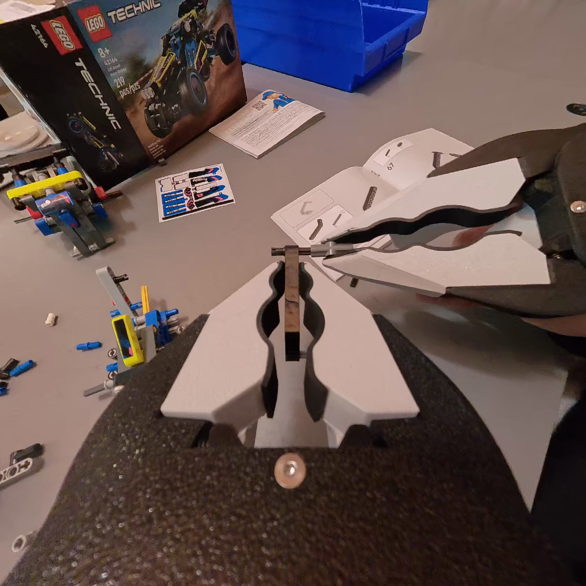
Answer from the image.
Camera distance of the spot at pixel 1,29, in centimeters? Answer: About 19.1 cm
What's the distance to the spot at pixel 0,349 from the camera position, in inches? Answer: About 8.4 in
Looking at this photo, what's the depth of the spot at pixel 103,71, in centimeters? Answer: About 24.5 cm
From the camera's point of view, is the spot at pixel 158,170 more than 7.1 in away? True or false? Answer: True
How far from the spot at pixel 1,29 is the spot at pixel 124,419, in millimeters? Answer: About 315 mm
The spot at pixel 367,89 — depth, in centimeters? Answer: About 41.3 cm
